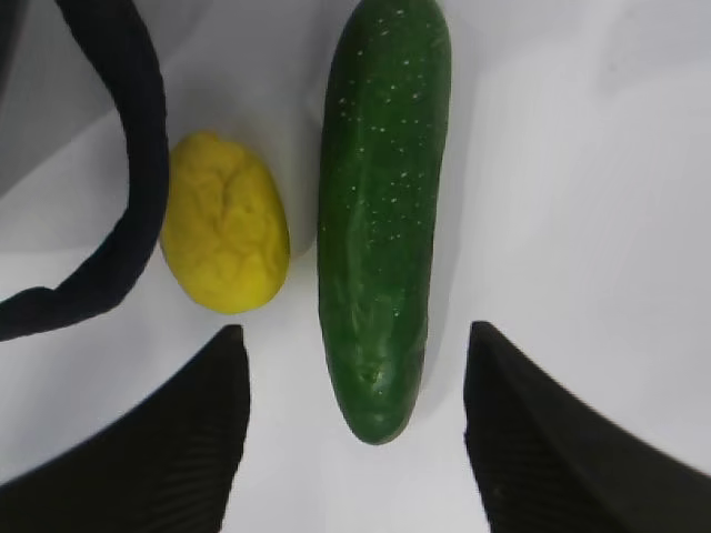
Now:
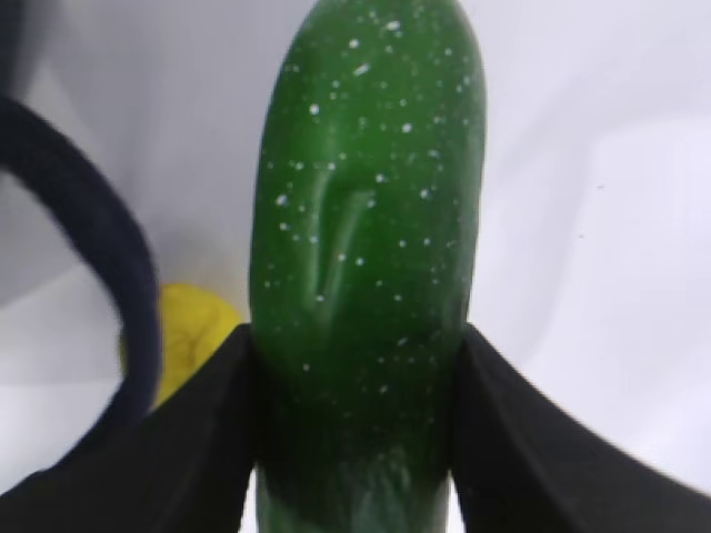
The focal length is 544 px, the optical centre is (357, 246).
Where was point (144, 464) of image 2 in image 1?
on the gripper
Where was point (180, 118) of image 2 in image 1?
[202, 30]
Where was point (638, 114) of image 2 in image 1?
out of view
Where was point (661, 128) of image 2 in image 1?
out of view
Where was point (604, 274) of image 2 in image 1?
[563, 128]
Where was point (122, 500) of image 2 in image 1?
on the gripper
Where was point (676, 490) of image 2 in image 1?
on the gripper
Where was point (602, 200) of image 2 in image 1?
[555, 64]
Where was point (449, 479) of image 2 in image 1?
on the gripper
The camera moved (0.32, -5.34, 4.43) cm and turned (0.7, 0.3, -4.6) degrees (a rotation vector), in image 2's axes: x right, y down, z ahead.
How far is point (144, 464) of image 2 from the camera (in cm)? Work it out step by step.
In image 1: it moves with the camera, so can't triangulate
Depth by eye ≈ 6.9 cm
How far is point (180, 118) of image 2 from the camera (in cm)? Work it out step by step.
In image 1: (202, 30)
Lens distortion: small
With the camera's turn undone = (202, 30) rotated by (-0.7, -0.3, 4.6) degrees = (217, 26)
Disparity in y = 26 - 118 = -92 px
Pixels from centre = 26 - 246 = -220 px
Depth = (focal length × move down - pixels from centre × move ahead) / disparity = (544 × (-5.34) - (-220) × 4.43) / (-92) = (-2904.96 - (-974.6)) / (-92) = -1930.36 / (-92) = 21.0 cm
